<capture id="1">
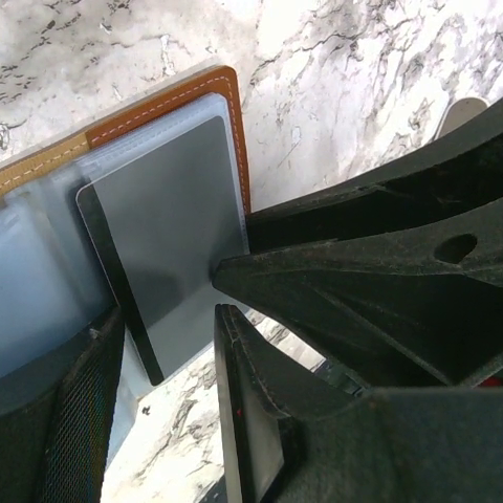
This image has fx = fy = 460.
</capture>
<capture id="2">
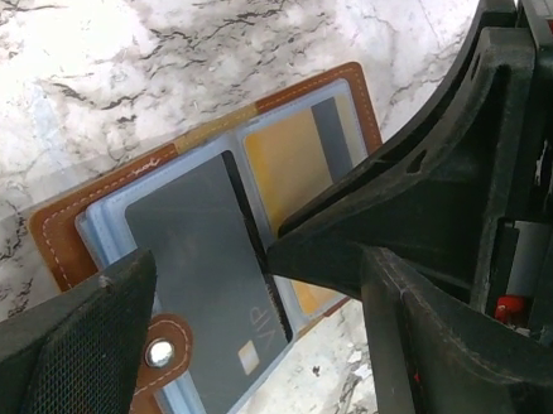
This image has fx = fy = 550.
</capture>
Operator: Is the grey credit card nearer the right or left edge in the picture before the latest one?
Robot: left
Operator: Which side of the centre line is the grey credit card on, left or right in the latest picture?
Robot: left
